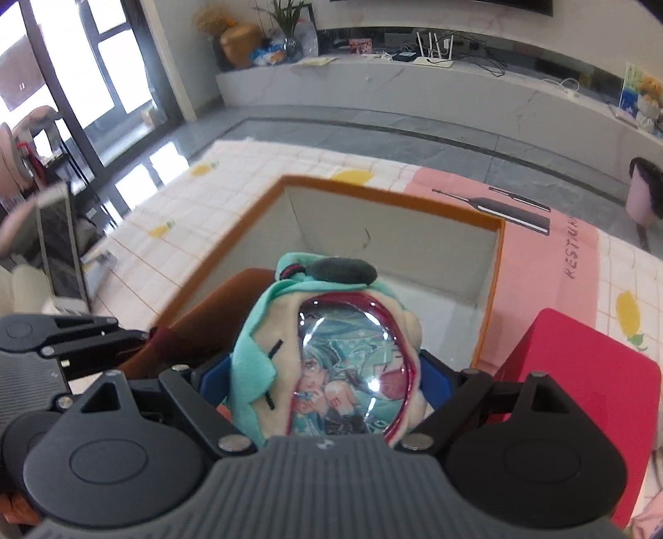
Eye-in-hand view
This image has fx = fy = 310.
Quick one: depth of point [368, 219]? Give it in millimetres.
293

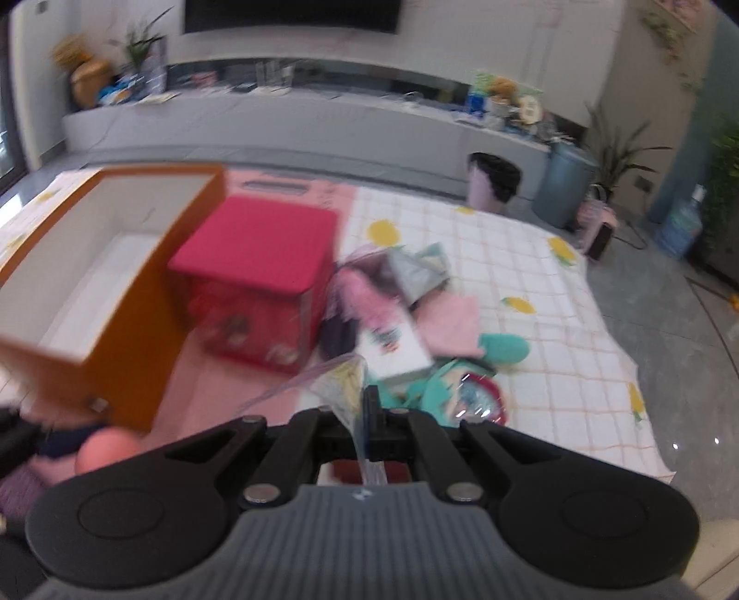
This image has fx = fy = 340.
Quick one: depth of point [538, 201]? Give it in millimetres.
1568

